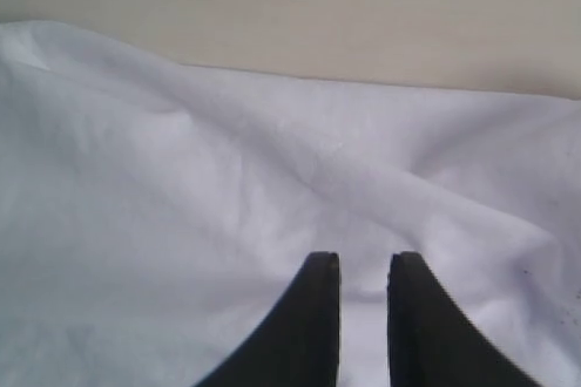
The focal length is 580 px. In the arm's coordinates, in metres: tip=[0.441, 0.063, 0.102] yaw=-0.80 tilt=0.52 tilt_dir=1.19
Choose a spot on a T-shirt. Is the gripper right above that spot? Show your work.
T-shirt: pixel (225, 181)
Spot straight below the gripper: (426, 245)
Offset right in the picture ~ -0.095 m
Offset up in the picture ~ 0.027 m
Picture right, in the arm's axes = (cos(yaw), sin(yaw)) = (cos(-0.80), sin(-0.80)) = (0.697, -0.717)
Picture up, in the arm's axes = (-sin(yaw), cos(yaw)) = (0.717, 0.697)
Move = offset right * picture right + offset up * picture up = -0.095 * (0.697, -0.717) + 0.027 * (0.717, 0.697) = (-0.047, 0.087) m
Goal = tip + move = (0.441, 0.063) + (-0.047, 0.087) = (0.394, 0.150) m
Distance to move = sqrt((-0.047)**2 + 0.087**2) = 0.099 m
Lined up (within 0.02 m)? 0.099 >= 0.02, so no
